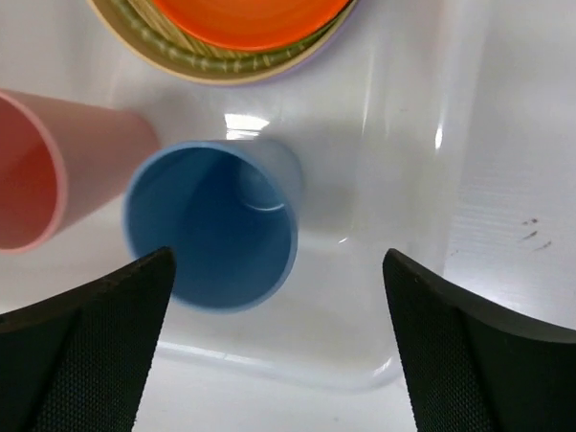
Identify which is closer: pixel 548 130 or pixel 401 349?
pixel 401 349

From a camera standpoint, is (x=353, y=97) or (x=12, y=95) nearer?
(x=12, y=95)

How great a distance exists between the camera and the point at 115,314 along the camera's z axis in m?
0.102

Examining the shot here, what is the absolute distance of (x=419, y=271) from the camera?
0.375 ft

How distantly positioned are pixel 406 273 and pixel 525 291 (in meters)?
0.237

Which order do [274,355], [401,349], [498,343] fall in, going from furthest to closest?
[274,355] → [401,349] → [498,343]

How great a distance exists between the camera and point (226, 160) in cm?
28.3

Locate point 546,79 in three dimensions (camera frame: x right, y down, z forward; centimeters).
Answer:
(17.9, -9.5, 25.2)

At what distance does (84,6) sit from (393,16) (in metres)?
0.233

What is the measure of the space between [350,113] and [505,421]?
0.238m

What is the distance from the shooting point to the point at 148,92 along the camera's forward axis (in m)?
0.296

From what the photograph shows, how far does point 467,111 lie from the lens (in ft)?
0.873

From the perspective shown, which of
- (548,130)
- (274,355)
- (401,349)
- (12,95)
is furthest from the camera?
(274,355)

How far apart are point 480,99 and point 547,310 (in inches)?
7.02

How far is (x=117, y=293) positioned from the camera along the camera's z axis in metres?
0.103

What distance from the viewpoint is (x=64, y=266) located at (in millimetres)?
359

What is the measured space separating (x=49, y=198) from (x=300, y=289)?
201 mm

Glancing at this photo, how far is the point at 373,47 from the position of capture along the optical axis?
263 mm

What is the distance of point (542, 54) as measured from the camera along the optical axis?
24.8cm

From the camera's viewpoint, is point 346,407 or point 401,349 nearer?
point 401,349

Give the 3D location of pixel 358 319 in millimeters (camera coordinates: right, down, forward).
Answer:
(61, 90, 326)

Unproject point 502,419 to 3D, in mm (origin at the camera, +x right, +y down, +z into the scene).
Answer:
(39, 37, 68)

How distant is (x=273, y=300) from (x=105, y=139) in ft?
0.620
